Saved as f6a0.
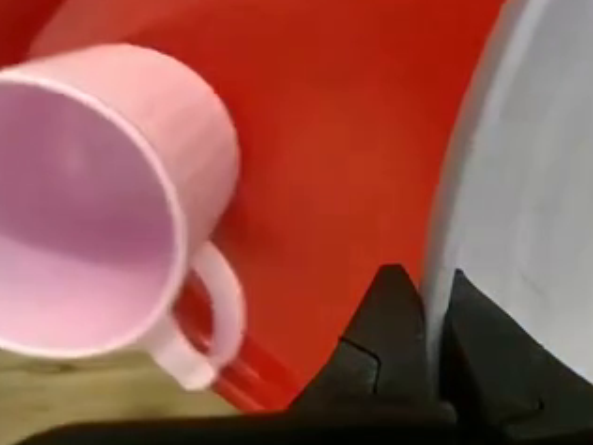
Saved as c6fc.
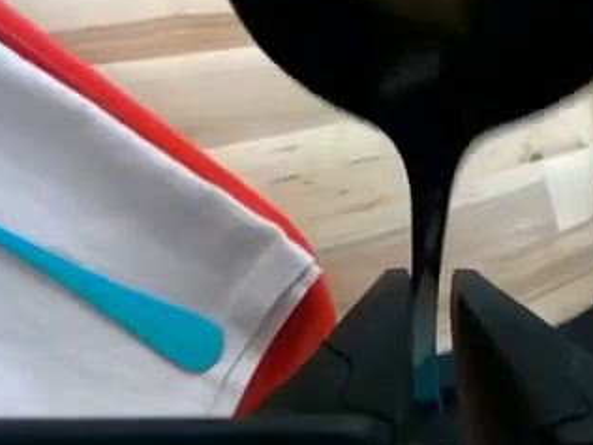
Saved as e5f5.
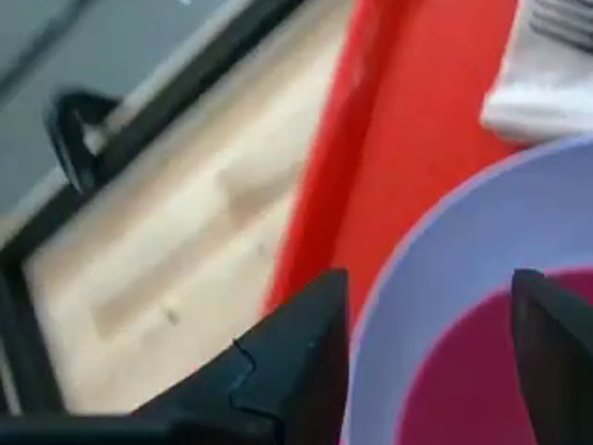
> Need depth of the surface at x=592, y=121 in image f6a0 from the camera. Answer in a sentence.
From the look of it, the surface at x=592, y=121 in image f6a0 is 11.6 cm from the camera.
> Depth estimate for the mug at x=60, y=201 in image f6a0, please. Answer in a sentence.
From where the picture was taken, the mug at x=60, y=201 in image f6a0 is about 24.8 cm away.
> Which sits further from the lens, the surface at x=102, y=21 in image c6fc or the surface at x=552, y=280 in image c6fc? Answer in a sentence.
As for the surface at x=552, y=280 in image c6fc and the surface at x=102, y=21 in image c6fc, the farther away is the surface at x=552, y=280 in image c6fc.
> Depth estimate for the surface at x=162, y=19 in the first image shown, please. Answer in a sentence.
From the lens, the surface at x=162, y=19 in the first image shown is about 24.1 cm away.
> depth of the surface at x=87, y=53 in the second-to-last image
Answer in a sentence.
The surface at x=87, y=53 in the second-to-last image sits 25.2 cm from the camera.
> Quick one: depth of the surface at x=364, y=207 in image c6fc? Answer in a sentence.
From the lens, the surface at x=364, y=207 in image c6fc is about 29.3 cm away.
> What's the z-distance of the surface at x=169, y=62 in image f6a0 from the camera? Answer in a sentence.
The camera sees the surface at x=169, y=62 in image f6a0 at a depth of 23.4 cm.
